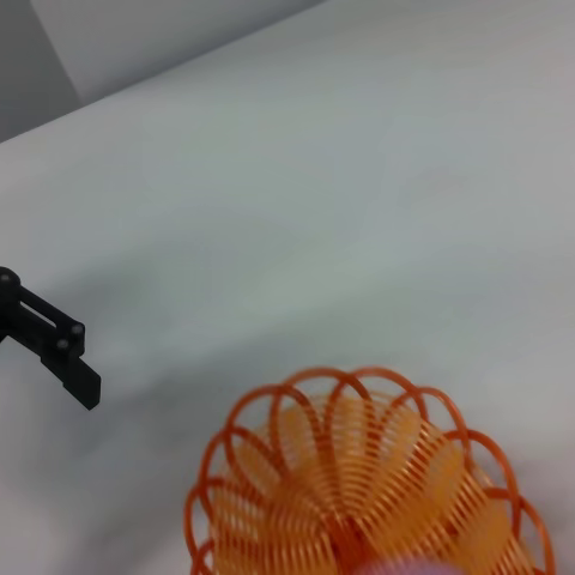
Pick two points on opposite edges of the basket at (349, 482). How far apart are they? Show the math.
Physical size: about 12.7 cm
Edges: (199, 471), (512, 471)
Apparent size = 512 - 199 = 313 px
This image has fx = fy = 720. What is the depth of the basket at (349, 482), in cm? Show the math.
Distance = focal length * physical size / apparent size = 720 * 12.7 / 313 = 29.2 cm
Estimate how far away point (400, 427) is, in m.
0.30
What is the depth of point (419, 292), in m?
0.39
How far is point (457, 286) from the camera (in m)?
0.38
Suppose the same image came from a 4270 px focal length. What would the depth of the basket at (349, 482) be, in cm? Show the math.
Distance = focal length * physical size / apparent size = 4270 * 12.7 / 313 = 173.3 cm
